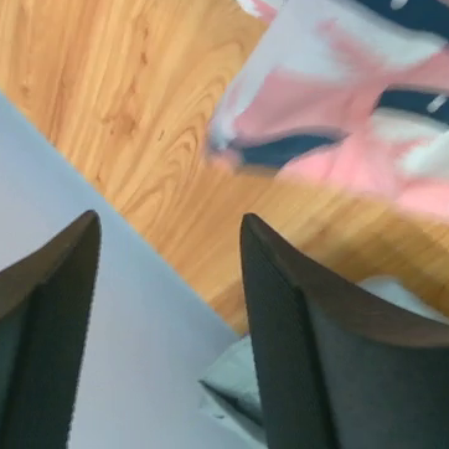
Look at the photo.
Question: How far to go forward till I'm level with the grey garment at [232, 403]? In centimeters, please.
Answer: 1.7 cm

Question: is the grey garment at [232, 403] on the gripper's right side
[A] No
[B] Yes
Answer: [B] Yes

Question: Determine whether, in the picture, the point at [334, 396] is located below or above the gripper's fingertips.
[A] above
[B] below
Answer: [B] below

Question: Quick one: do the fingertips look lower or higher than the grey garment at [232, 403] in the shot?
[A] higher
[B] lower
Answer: [A] higher

